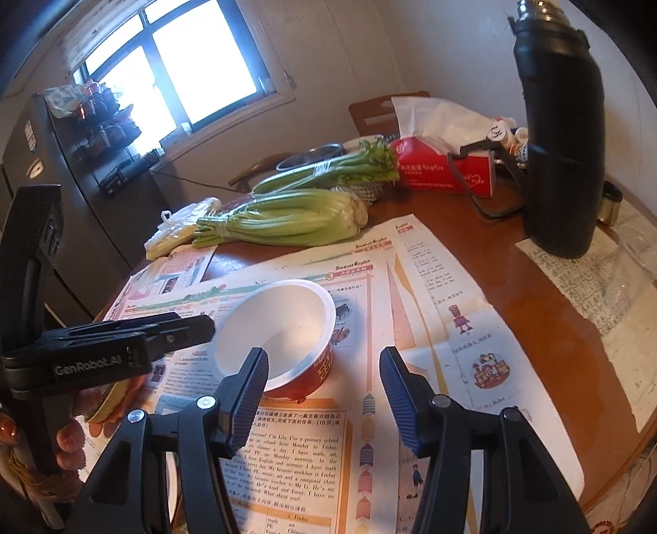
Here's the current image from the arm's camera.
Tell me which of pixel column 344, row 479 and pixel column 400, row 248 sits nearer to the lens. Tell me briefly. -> The closer one is pixel column 344, row 479.
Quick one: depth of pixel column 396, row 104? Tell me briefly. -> Roughly 31.5 cm from the viewpoint.
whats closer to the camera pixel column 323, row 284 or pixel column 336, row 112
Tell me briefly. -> Pixel column 323, row 284 is closer.
